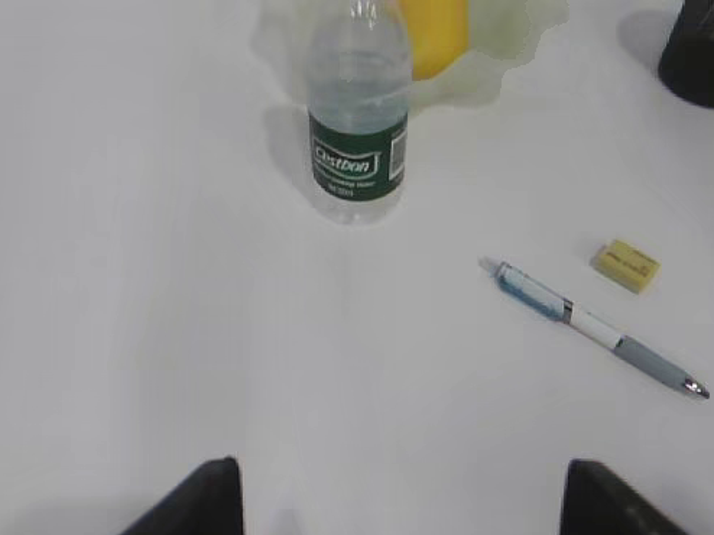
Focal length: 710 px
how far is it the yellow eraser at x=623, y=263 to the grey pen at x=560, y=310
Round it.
5 centimeters

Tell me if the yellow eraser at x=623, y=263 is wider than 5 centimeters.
nope

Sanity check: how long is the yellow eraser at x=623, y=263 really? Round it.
3 centimeters

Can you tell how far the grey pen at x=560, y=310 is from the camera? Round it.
42 centimeters

